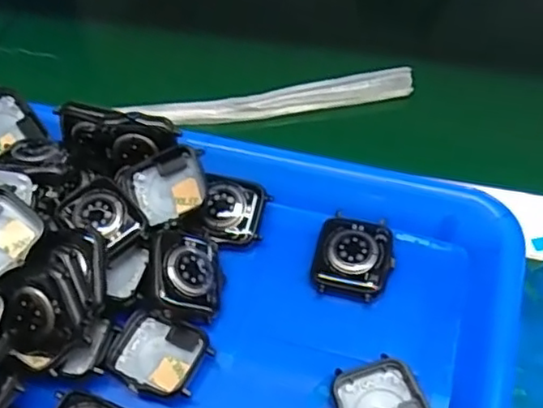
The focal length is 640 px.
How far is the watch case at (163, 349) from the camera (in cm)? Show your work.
Edge pixels: (120, 332), (193, 374)
Physical span ≈ 4.0 cm
Apparent span = sqrt((193 - 120)^2 + (374 - 332)^2) = 84 px
Depth = focal length * physical span / apparent span = 640 * 4.0 / 84 = 30.5 cm
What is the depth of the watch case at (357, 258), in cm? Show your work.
Edge pixels: (314, 250), (393, 267)
Physical span ≈ 4.1 cm
Apparent span = sqrt((393 - 314)^2 + (267 - 250)^2) = 81 px
Depth = focal length * physical span / apparent span = 640 * 4.1 / 81 = 32.4 cm
